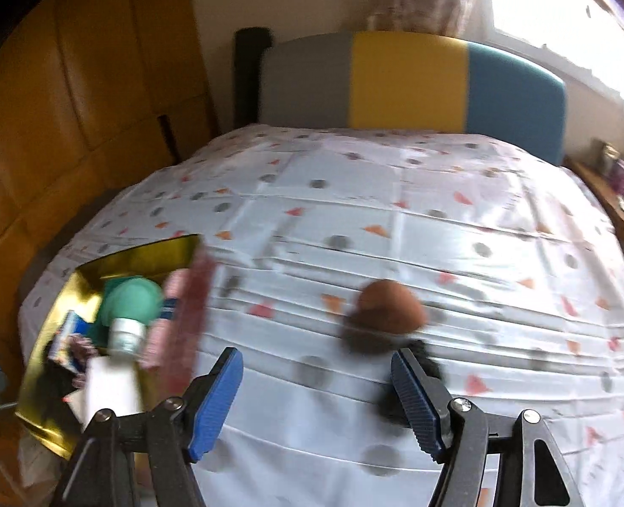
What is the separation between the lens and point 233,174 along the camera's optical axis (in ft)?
1.732

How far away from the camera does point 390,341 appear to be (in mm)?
226

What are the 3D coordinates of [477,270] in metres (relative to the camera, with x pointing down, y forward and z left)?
(0.016, 0.279, -0.207)

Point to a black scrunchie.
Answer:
[429,363]

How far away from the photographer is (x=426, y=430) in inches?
2.52

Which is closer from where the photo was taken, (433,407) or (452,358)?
(433,407)

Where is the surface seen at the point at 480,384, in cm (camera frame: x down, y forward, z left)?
(11.5, 18.1, -15.6)

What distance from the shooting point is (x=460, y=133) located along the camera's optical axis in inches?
26.08

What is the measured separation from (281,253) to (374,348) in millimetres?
165

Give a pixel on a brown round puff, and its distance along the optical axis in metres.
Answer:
[388, 304], 0.214 metres

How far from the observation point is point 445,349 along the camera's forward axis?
0.213m

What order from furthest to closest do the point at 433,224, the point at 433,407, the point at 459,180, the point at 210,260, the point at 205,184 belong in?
1. the point at 205,184
2. the point at 459,180
3. the point at 433,224
4. the point at 210,260
5. the point at 433,407

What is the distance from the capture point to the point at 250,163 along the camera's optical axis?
21.68 inches

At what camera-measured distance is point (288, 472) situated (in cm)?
14.5

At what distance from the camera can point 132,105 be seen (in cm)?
81.6

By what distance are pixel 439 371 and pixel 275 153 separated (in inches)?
21.52

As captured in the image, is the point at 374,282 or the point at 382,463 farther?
the point at 374,282

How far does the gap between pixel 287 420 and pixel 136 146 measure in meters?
1.235

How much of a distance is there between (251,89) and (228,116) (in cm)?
43.1
